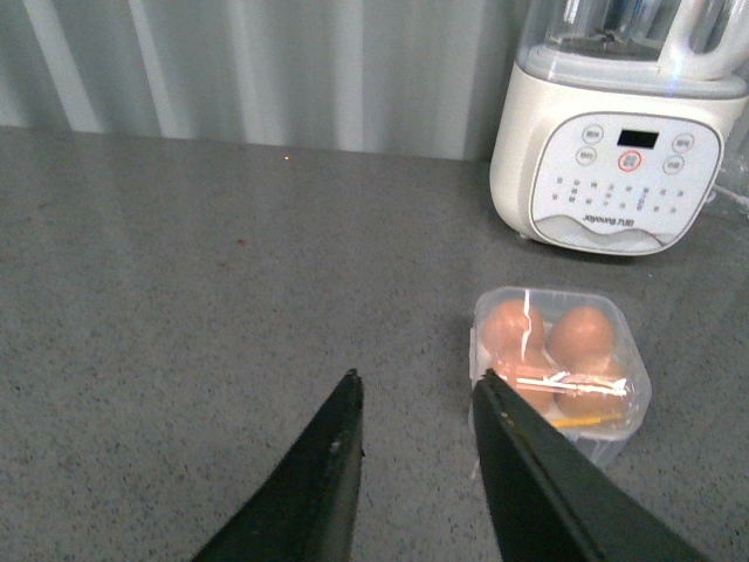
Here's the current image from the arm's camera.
[request] Let me know the depth of the smooth orange-brown egg at (583, 333).
[reply] 301 millimeters.
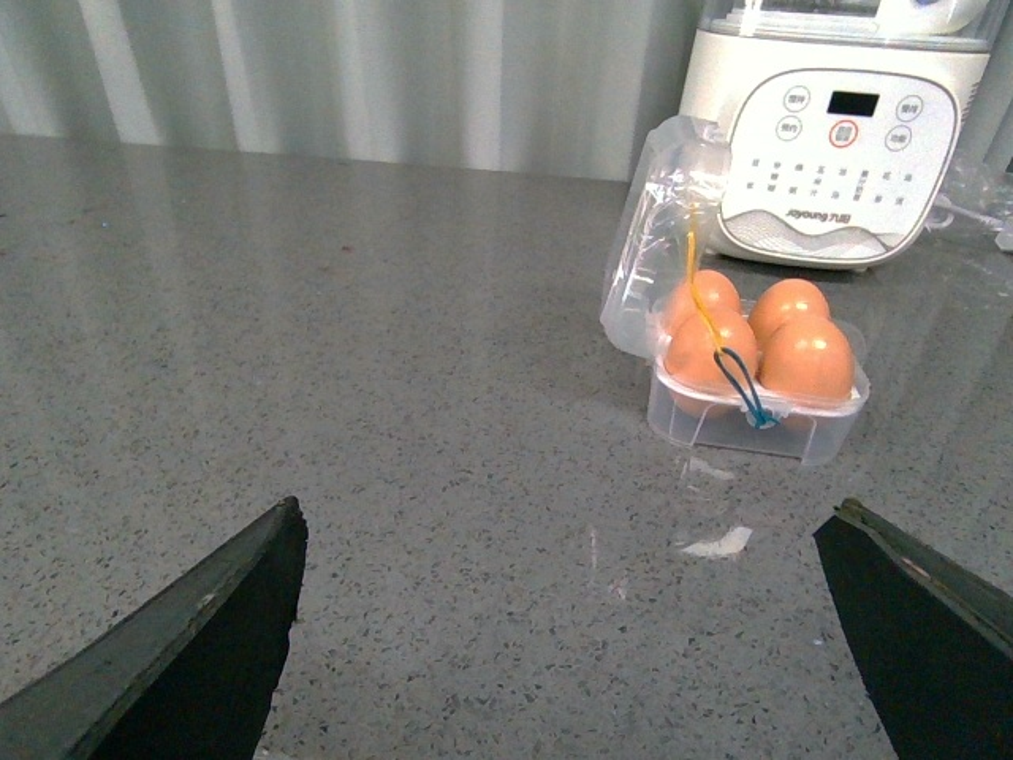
[request] Let me know the depth of the smooth orange-brown egg at (808, 368).
[reply] 283 millimeters.
